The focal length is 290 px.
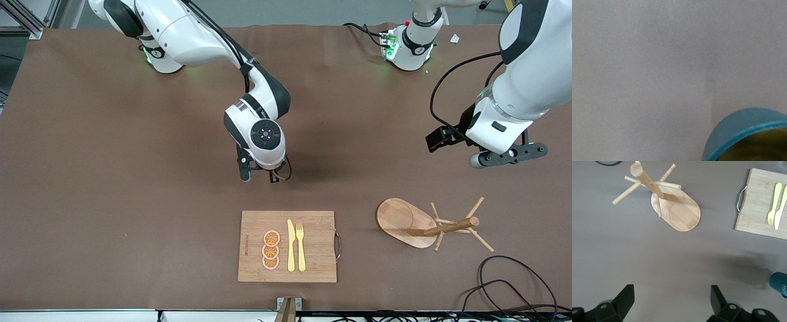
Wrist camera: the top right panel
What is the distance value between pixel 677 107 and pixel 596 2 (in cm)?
10.9

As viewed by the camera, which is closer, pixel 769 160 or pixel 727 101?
pixel 769 160

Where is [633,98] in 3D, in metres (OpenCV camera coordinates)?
(-0.038, 0.015, 0.247)

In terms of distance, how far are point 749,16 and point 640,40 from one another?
3.72 inches

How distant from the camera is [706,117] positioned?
24.7 cm

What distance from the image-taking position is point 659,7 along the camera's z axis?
0.783 feet

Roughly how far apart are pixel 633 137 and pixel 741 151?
95mm

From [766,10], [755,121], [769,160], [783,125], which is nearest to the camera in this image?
[783,125]

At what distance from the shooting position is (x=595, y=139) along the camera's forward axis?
25.1cm

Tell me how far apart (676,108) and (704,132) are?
32 millimetres

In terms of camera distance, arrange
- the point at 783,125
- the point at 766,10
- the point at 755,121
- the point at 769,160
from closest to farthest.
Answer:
the point at 783,125
the point at 755,121
the point at 769,160
the point at 766,10

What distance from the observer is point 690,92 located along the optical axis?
0.805 ft

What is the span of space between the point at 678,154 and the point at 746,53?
0.106m

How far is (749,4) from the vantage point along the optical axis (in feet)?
0.774

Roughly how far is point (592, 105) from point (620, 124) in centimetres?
2.8

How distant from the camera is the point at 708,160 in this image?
0.127m

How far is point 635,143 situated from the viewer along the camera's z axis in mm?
251

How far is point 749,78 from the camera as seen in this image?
243 millimetres

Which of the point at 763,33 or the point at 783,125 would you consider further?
the point at 763,33

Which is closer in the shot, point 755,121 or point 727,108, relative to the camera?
point 755,121

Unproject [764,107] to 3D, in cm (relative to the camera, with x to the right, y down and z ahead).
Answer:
(7.5, 2.4, 24.5)

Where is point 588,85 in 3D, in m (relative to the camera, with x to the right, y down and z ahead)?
(-0.074, 0.004, 0.247)

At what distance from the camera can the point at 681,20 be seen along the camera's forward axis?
0.239 m
